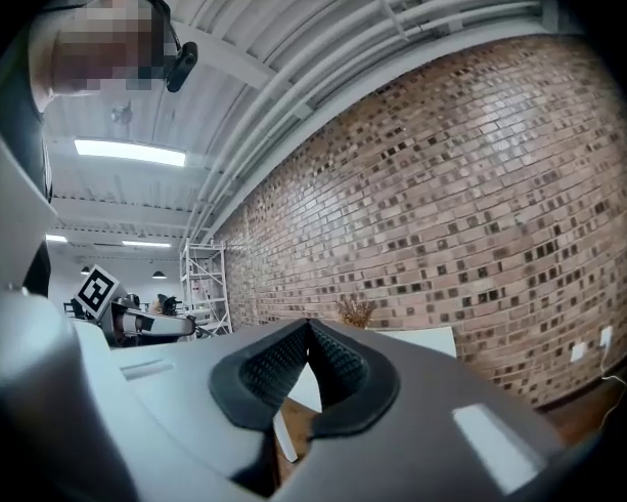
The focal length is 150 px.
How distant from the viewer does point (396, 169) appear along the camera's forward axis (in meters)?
0.770

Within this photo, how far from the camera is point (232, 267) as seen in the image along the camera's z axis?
2.134 metres

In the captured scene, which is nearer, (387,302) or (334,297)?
(387,302)

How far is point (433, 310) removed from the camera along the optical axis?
0.644 meters

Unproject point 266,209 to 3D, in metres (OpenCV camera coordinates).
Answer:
(-0.508, -0.447, 1.596)

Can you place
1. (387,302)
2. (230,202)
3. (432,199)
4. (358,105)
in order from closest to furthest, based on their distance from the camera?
(432,199) < (387,302) < (358,105) < (230,202)

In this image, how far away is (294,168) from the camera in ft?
4.374

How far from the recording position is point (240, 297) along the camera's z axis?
6.367 ft

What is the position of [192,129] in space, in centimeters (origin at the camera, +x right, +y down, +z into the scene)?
(-141.2, -141.0, 122.6)

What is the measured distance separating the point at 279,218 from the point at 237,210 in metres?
1.090

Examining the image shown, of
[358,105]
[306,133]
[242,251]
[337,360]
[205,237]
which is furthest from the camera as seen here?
[205,237]

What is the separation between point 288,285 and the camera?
52.05 inches

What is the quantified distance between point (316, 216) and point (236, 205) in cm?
159.5

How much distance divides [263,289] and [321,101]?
6.580ft

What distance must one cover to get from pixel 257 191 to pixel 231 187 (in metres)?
0.795

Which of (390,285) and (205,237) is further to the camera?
(205,237)

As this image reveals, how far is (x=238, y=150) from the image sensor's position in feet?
4.739

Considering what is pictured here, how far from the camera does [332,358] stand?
0.075m

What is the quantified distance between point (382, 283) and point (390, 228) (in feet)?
1.005

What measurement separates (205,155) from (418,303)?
277.1 cm

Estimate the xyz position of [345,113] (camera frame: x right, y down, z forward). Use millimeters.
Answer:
(261, -1105, 979)

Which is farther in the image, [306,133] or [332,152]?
[306,133]

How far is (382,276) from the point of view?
2.720 feet
